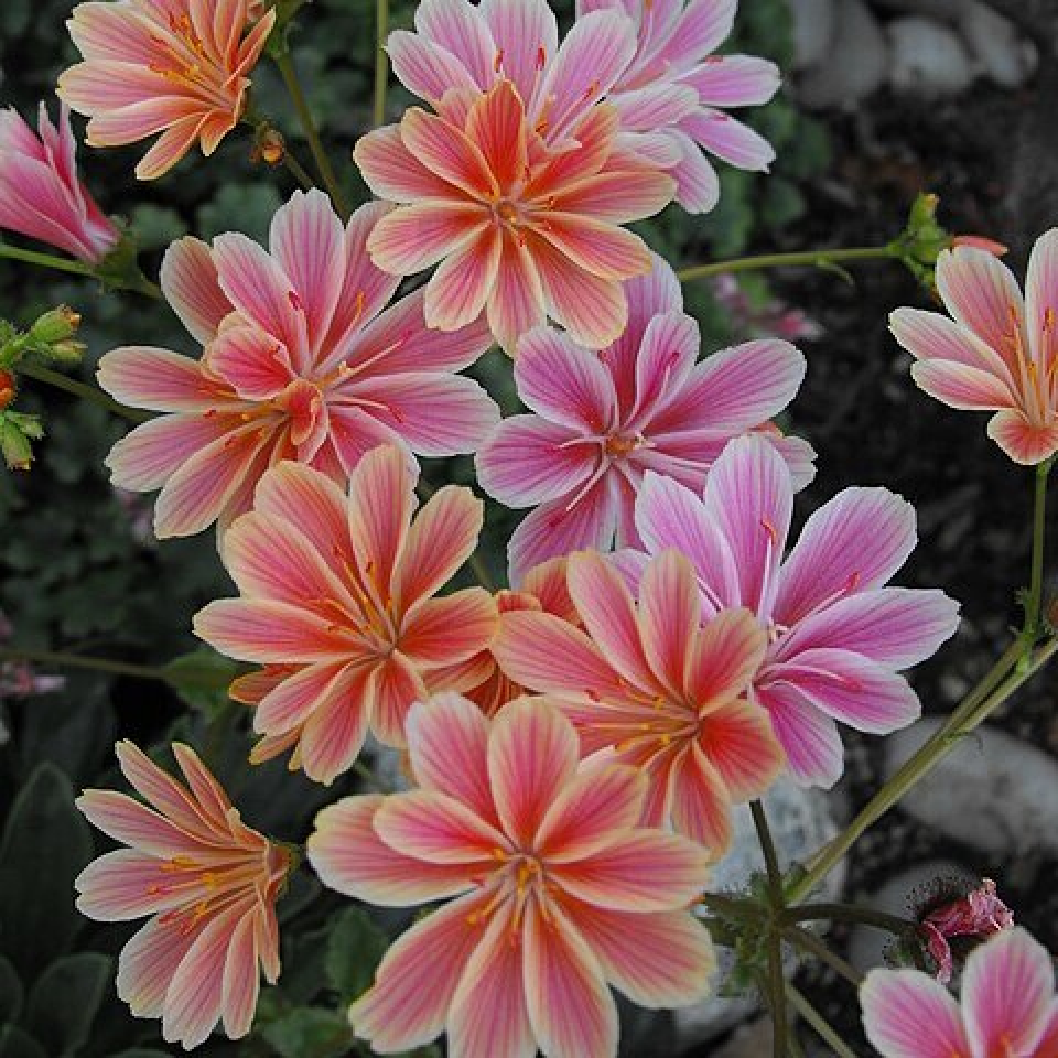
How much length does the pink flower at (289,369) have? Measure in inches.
1.3 inches.
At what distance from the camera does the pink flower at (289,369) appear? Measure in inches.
8.2 inches.
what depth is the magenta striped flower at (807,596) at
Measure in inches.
8.1 inches.
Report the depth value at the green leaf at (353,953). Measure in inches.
10.2 inches.
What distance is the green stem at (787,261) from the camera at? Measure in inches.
9.6 inches.
